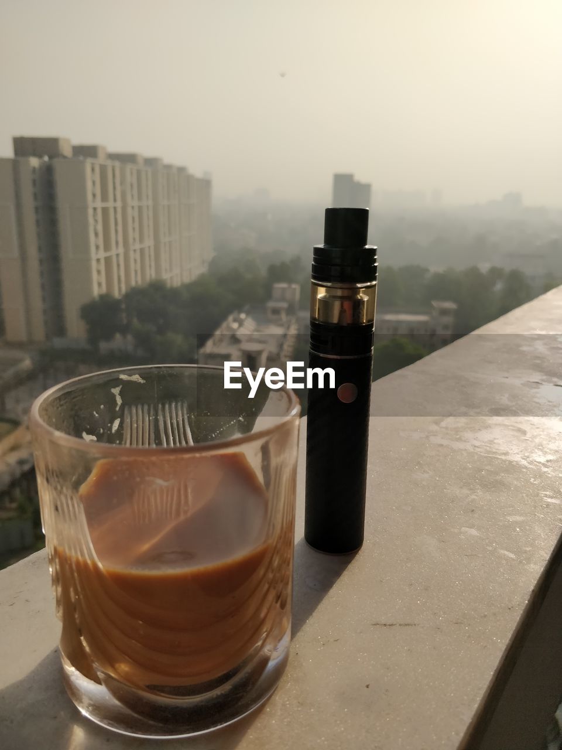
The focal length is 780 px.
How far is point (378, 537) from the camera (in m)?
0.34
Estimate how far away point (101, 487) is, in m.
0.21
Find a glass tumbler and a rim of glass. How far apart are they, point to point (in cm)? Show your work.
Glass tumbler: pixel (168, 542), depth ≈ 21.2 cm
Rim of glass: pixel (153, 450), depth ≈ 19.9 cm
Offset in the image plane ≈ 2.6 cm
Depth offset = 21.2 − 19.9 = 1.3 cm
Distance = √(offset in the image plane² + depth offset²) = √(2.6² + 1.3²) = 2.9 cm
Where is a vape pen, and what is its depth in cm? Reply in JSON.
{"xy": [352, 382], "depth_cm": 29.8}
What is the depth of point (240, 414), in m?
0.25
